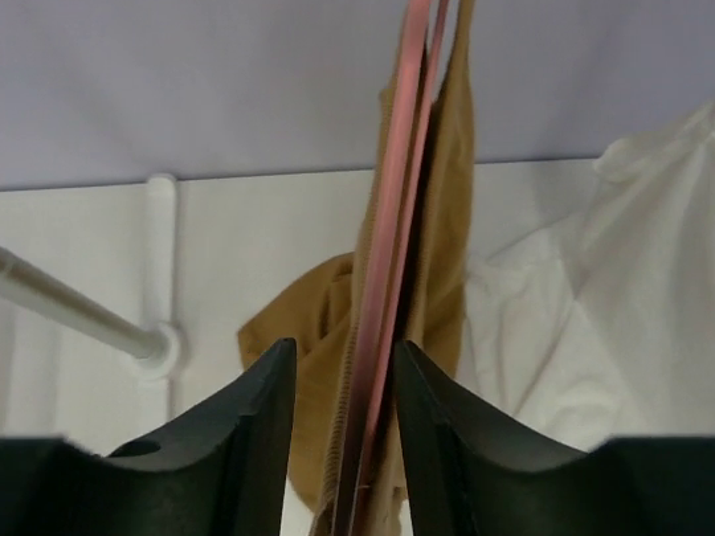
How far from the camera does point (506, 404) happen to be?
1.539ft

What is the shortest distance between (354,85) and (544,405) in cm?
32.7

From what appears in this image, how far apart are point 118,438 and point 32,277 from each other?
9.78 inches

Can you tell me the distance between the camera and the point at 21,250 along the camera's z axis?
539mm

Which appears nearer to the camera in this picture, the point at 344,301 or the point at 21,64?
the point at 21,64

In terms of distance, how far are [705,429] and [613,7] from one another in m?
0.321

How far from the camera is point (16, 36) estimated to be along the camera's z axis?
1.195 ft

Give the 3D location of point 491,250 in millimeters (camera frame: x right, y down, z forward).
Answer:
(135, -17, 524)

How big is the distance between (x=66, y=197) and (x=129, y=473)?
60.5 centimetres

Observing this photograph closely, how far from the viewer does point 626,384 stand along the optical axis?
47.0cm

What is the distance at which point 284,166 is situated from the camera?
55.0 cm

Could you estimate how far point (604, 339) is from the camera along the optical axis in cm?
47.5

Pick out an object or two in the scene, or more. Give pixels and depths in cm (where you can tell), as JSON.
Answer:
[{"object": "thin pink wire hanger", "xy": [384, 279]}, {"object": "white strappy garment", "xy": [636, 306], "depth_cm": 40.5}]

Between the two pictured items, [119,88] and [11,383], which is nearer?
[119,88]

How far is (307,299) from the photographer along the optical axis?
498 mm

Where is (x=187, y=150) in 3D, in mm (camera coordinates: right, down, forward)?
(-168, -116, 510)

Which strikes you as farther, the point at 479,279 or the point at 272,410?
the point at 479,279

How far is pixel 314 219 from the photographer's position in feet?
1.778
